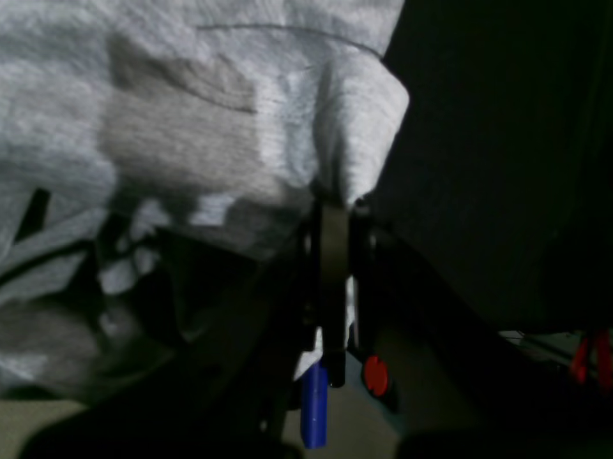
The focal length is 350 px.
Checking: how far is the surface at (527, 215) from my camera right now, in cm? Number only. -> 26.9
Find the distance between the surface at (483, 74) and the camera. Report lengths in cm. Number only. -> 22.7
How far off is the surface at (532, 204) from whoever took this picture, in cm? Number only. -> 27.0
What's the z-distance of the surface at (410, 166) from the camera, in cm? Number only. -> 21.3
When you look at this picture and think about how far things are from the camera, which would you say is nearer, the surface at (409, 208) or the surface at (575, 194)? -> surface at (409, 208)
